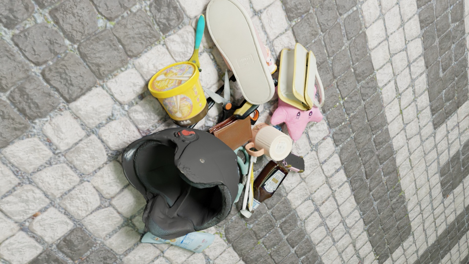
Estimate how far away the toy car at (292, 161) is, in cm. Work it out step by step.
Edges: (281, 161), (304, 169)
Actual size across the line of sight ≈ 7.8 cm
Size in pixels = √((304 − 281)² + (169 − 161)²) = 24 px
Focal length ≈ 340 px
Distance = focal length × actual size ÷ size in pixels = 340 × 7.8 ÷ 24 = 110.5 cm
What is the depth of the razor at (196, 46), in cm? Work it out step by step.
Edges: (203, 14), (198, 70)
Actual size across the line of sight ≈ 13.3 cm
Size in pixels = √((203 − 198)² + (70 − 14)²) = 56 px
Distance = focal length × actual size ÷ size in pixels = 340 × 13.3 ÷ 56 = 80.8 cm
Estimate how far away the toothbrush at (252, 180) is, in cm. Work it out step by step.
Edges: (254, 156), (250, 211)
Actual size across the line of sight ≈ 16.5 cm
Size in pixels = √((254 − 250)² + (211 − 156)²) = 55 px
Distance = focal length × actual size ÷ size in pixels = 340 × 16.5 ÷ 55 = 102.0 cm
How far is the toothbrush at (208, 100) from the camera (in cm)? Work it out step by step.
Edges: (235, 77), (186, 127)
Actual size across the line of sight ≈ 18.1 cm
Size in pixels = √((235 − 186)² + (127 − 77)²) = 70 px
Distance = focal length × actual size ÷ size in pixels = 340 × 18.1 ÷ 70 = 87.9 cm
